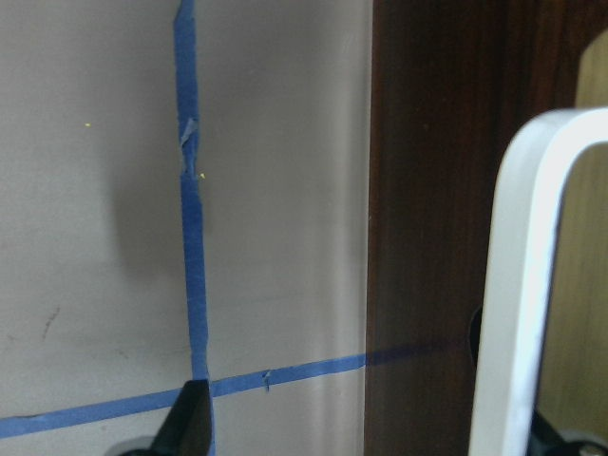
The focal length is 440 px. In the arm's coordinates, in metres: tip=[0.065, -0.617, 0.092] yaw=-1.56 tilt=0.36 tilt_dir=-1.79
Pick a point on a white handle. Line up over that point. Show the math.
White handle: at (518, 285)
Spot straight below the gripper: (269, 300)
Error right in the image ≈ 0.032 m
Error up in the image ≈ 0.049 m
Image right, in the arm's axes = (cos(yaw), sin(yaw)) = (cos(-1.56), sin(-1.56)) = (0.011, -1.000)
Image up, in the arm's axes = (-sin(yaw), cos(yaw)) = (1.000, 0.011)
Move = error right × image right + error up × image up = 0.032 × (0.011, -1.000) + 0.049 × (1.000, 0.011) = (0.049, -0.031) m
Goal = tip + move = (0.065, -0.617) + (0.049, -0.031) = (0.114, -0.648) m
Distance to move = √(0.049² + (-0.031)²) = 0.058 m
Lined up to begin with (within 0.02 m)? 0.058 ≥ 0.02, so no
